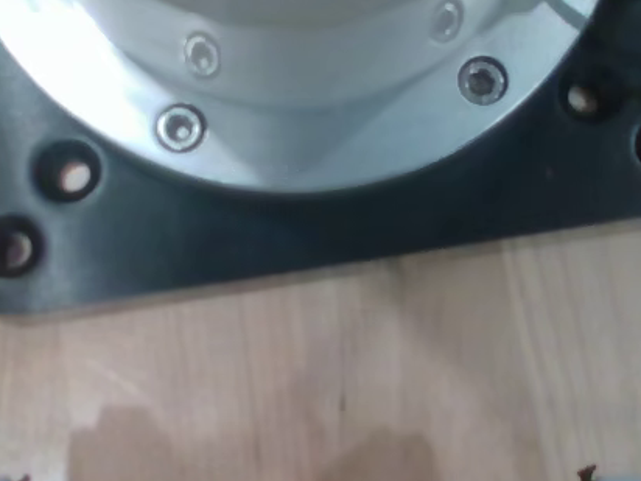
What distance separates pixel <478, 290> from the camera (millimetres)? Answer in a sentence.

Pixel <478, 290> sits 179 mm from the camera.

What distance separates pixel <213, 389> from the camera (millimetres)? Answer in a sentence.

Pixel <213, 389> sits 176 mm from the camera.

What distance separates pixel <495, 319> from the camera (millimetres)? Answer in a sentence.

Pixel <495, 319> sits 178 mm from the camera.

